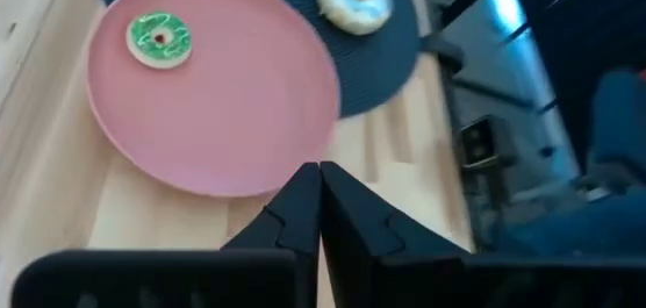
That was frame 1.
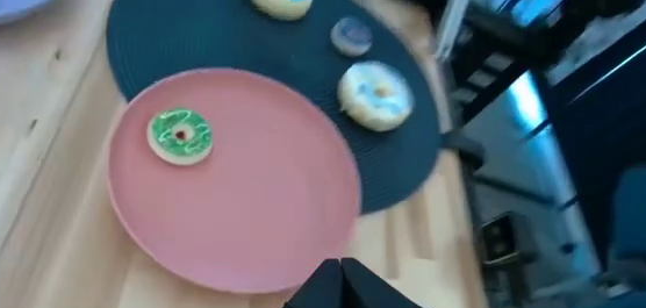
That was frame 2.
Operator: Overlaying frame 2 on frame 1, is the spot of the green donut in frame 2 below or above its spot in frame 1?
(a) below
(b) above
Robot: (a) below
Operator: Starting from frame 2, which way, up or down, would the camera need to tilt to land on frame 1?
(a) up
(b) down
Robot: (b) down
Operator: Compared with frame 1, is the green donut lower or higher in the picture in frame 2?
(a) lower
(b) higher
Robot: (a) lower
